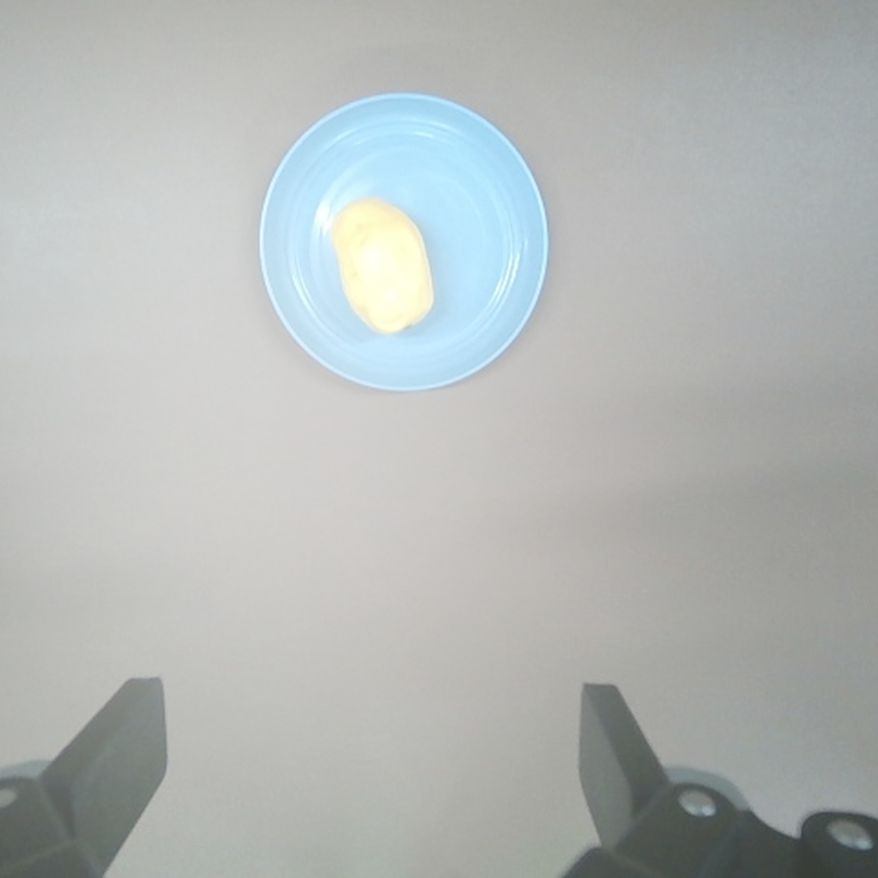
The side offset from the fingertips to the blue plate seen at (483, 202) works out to 2.2 in to the right.
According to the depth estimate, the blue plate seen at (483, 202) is 19.6 in from the camera.
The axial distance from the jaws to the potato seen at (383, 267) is 12.4 in.
